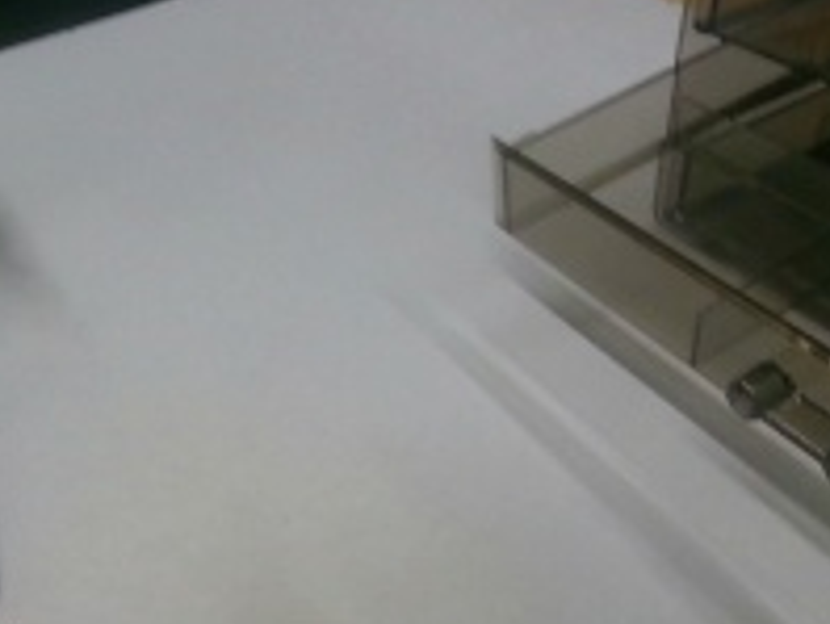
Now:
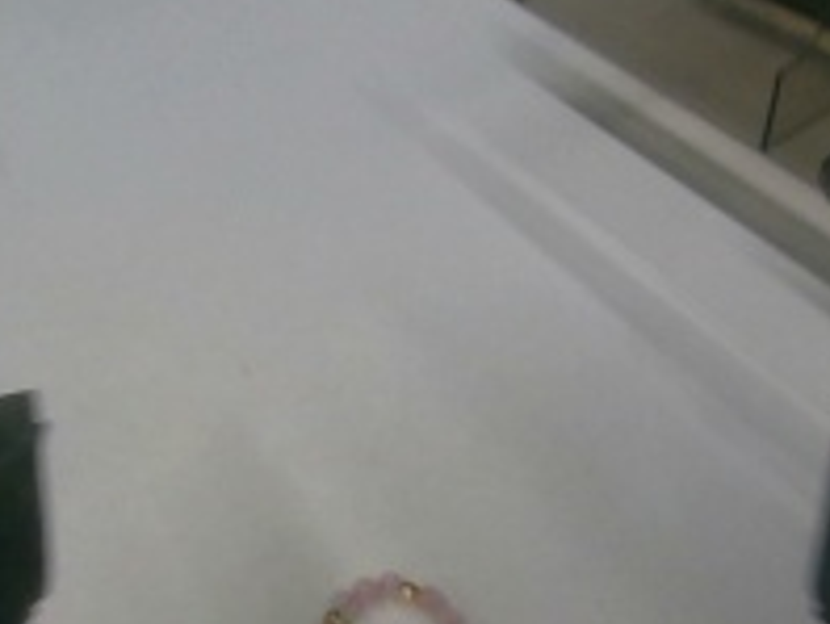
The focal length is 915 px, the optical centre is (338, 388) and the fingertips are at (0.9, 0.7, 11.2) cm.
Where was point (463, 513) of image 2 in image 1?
out of view
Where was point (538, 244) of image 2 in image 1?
[522, 424]
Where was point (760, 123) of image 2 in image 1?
[689, 344]
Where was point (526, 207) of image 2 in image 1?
[512, 392]
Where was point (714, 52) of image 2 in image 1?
[652, 290]
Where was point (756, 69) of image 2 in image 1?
[684, 304]
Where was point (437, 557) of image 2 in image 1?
out of view
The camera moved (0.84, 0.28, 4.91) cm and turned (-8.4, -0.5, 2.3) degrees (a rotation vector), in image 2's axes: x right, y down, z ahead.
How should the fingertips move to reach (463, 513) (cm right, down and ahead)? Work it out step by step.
Same point in image 1: out of view, so can't triangulate
Estimated depth ≈ 16.8 cm
Right of the camera = (x − centre x) × depth ÷ focal length = (463 − 338) × 16.8 ÷ 915 = 2.3 cm
Down from the camera = (y − centre y) × depth ÷ focal length = (513 − 388) × 16.8 ÷ 915 = 2.3 cm
Offset = (right, down, depth) − fingertips = (2.3, 2.3, 16.8) − (0.9, 0.7, 11.2) = (1.4, 1.6, 5.6) cm
Between the fingers? no
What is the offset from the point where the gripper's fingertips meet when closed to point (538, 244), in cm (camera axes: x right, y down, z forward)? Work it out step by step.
Same point in image 1: (522, 424)
Lens distortion: small
Corrected for the turn = (522, 424) rotated by (8.4, 0.5, -2.3) degrees = (530, 282)
Shift in y = 282 − 244 = 38 px
Pixels from centre = 282 − 388 = -106 px
Depth = (focal length × move down − pixels from centre × move ahead) ÷ shift = (915 × 0.28 − (-106) × 4.91) ÷ 38 = (256.2 − (-520.46)) ÷ 38 = 776.66 ÷ 38 = 20.4 cm
Right of the camera = (x − centre x) × depth ÷ focal length = (538 − 338) × 20.4 ÷ 915 = 4.5 cm
Down from the camera = (y − centre y) × depth ÷ focal length = (244 − 388) × 20.4 ÷ 915 = -3.2 cm
Offset = (right, down, depth) − fingertips = (4.5, -3.2, 20.4) − (0.9, 0.7, 11.2) = (3.6, -3.9, 9.2) cm
Between the fingers? no
